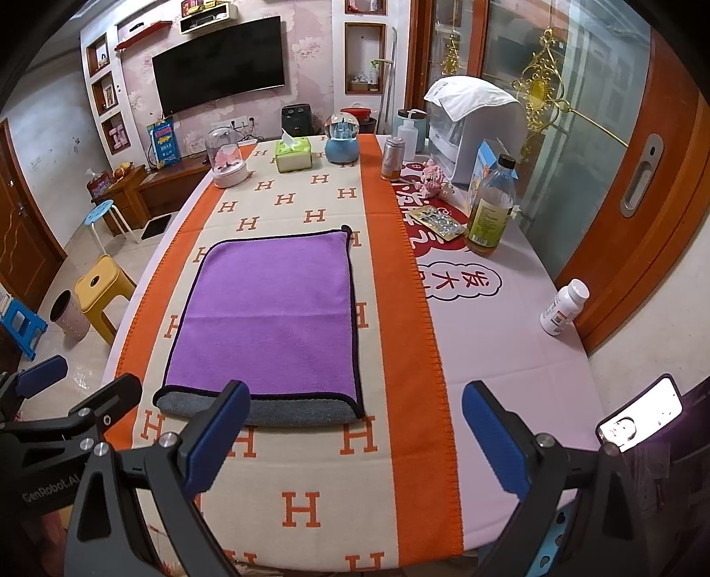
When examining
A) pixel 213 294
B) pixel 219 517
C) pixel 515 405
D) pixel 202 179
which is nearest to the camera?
pixel 219 517

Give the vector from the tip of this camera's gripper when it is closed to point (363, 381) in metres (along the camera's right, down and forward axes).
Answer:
(0.008, 0.062, 0.215)

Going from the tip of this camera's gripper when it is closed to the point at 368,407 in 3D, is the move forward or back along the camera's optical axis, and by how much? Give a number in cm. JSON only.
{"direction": "forward", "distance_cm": 19.5}

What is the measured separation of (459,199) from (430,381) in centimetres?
48.2

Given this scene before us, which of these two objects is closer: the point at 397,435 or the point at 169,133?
the point at 397,435

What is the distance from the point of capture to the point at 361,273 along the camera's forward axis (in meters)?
0.456

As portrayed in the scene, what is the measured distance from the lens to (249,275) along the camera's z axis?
44.6cm

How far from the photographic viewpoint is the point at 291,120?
62.46 inches

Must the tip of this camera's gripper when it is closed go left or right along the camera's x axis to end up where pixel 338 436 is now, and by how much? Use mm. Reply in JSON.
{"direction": "left", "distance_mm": 23}

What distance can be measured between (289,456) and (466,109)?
0.728 meters

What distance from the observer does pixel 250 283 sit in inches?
17.18

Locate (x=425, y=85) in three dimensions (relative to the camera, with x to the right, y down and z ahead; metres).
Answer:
(0.389, -1.243, 1.125)

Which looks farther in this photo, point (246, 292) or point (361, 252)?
point (361, 252)

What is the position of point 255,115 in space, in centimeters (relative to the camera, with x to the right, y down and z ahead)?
(-82.0, -154.8, 170.1)

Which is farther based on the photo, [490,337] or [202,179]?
[202,179]

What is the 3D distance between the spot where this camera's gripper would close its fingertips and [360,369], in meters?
0.231

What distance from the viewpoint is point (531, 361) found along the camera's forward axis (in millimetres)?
358

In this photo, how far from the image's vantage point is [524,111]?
0.426 m

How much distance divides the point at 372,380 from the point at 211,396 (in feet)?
0.707

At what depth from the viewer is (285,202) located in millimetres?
592

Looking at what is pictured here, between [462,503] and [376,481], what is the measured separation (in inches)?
4.41

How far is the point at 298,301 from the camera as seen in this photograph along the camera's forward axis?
41.5 centimetres

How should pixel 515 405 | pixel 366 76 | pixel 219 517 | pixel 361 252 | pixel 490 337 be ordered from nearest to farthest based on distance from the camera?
pixel 219 517 → pixel 515 405 → pixel 490 337 → pixel 361 252 → pixel 366 76

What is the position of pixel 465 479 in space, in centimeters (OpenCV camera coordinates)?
(13.3, 21.2, 26.3)

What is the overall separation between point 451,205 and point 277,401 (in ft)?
1.861

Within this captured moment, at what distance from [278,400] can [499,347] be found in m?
0.326

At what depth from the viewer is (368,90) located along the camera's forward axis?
1.581m
